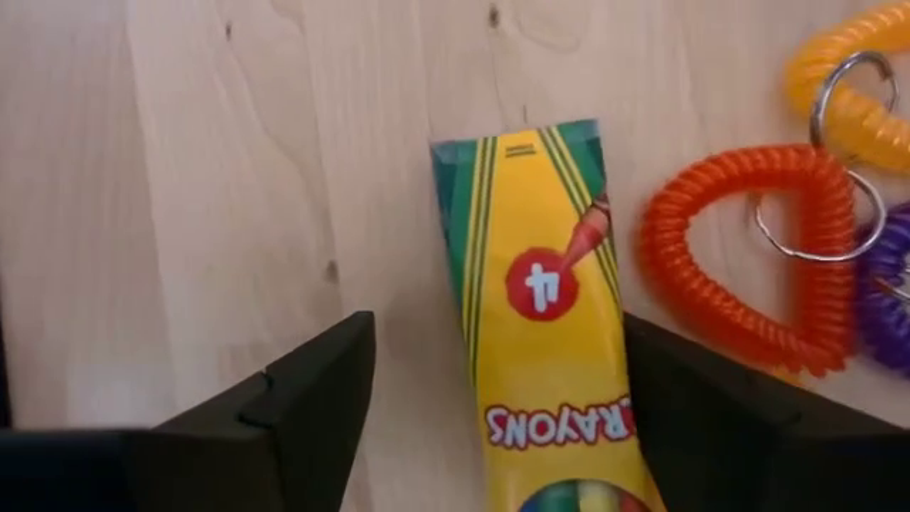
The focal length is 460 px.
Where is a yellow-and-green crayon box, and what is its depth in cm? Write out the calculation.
Location: (519, 179)
Endpoints: (466, 340), (622, 315)
Size in the image = sqrt((622 - 466)**2 + (340 - 315)**2) = 158 px
Real size ~ 3.1 cm
Distance = focal length * real size / size in the image = 460 * 3.1 / 158 = 9.0 cm
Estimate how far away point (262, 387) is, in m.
0.067
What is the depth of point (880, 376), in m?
0.107
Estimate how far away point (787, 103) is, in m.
0.111
